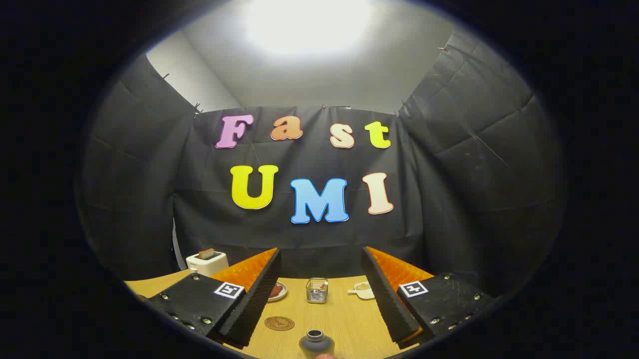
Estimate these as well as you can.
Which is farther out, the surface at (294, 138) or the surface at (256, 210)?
the surface at (294, 138)
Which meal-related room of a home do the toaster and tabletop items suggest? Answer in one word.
Kitchen
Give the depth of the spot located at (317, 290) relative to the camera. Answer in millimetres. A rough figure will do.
481 millimetres
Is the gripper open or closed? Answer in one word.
Open
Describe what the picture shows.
A fisheye view shows a two-fingered gripper over a wooden table with a white toaster and several small items, in front of black curtains with colourful letters spelling "Fast UMI".
